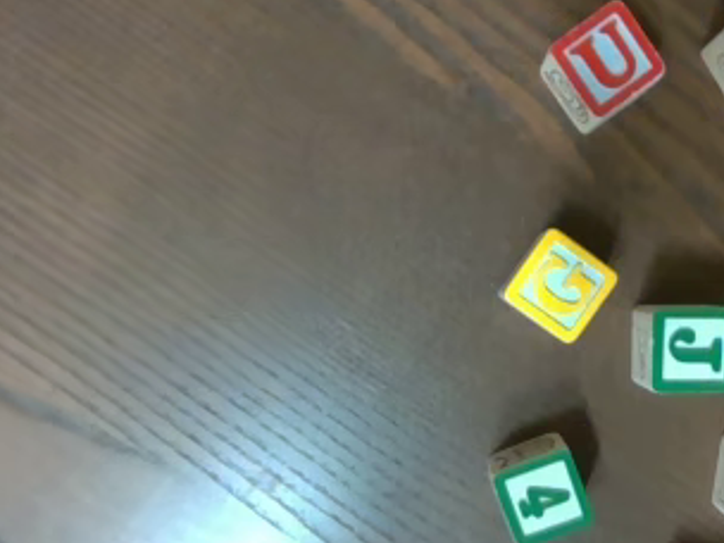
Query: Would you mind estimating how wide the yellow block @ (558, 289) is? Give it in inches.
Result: 1.2 inches
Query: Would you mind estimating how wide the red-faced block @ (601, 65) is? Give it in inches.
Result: 1.4 inches
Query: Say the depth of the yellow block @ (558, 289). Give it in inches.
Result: 10.5 inches
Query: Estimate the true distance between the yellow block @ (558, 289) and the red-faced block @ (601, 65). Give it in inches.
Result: 3.0 inches
